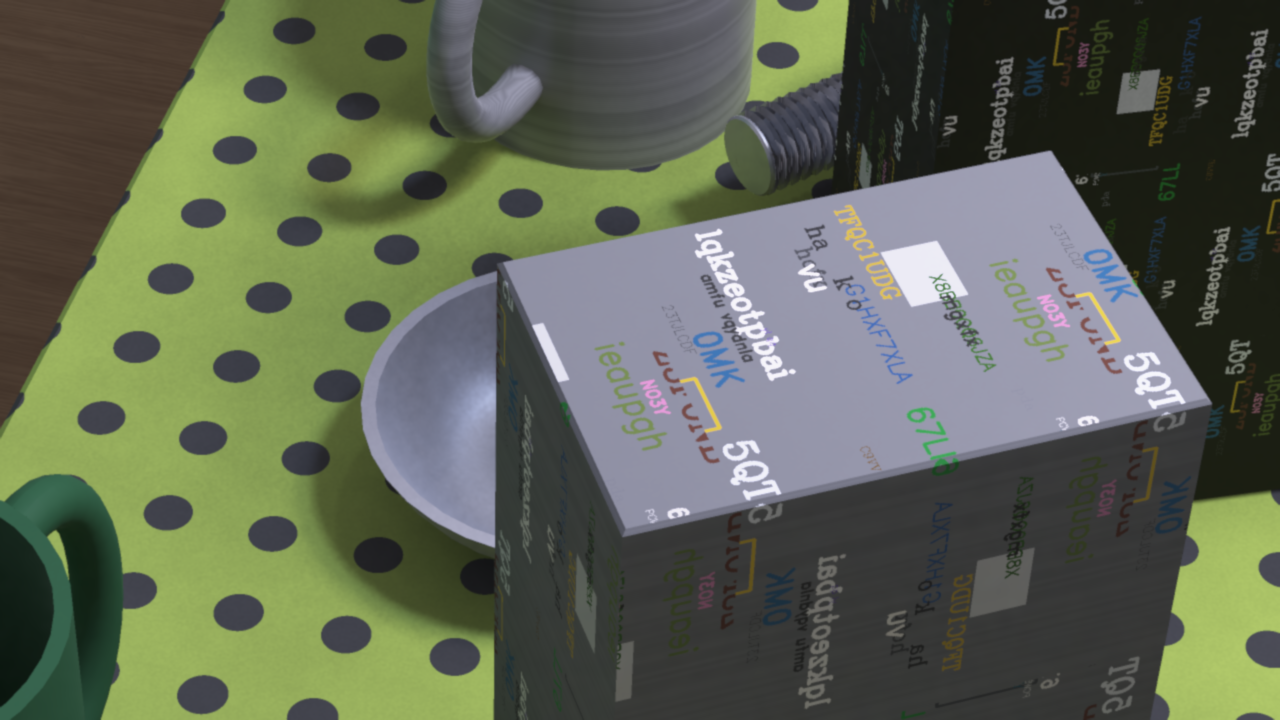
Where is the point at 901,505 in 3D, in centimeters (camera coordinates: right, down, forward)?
(4.1, 2.3, 57.4)

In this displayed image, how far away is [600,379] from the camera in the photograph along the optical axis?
1.904 ft

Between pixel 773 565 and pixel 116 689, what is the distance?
212 mm

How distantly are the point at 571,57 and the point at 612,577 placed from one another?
0.288 meters

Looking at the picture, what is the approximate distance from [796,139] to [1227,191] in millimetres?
130

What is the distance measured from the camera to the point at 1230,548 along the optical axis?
2.554 feet

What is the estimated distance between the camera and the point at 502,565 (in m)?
0.644

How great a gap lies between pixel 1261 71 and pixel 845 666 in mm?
173

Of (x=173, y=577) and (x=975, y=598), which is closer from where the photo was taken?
(x=975, y=598)

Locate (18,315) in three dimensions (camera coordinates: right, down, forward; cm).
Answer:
(-33.4, -2.4, 197.6)

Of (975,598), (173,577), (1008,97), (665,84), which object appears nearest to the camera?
(975,598)

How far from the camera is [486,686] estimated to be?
74.4 centimetres

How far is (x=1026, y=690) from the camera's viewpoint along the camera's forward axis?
61.7 cm

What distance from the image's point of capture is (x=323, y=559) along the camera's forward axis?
2.519ft

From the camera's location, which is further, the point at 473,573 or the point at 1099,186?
the point at 473,573

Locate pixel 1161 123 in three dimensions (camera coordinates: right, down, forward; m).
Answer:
(0.100, -0.046, 0.708)

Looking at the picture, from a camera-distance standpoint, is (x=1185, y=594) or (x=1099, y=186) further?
(x=1185, y=594)

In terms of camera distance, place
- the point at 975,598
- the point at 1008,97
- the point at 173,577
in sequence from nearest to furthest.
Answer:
the point at 975,598 → the point at 1008,97 → the point at 173,577

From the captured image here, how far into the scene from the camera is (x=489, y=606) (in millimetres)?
760

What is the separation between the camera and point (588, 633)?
59.1cm

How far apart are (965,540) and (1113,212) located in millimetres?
155

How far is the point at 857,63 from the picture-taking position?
754 mm

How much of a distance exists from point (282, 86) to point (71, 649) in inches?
11.55
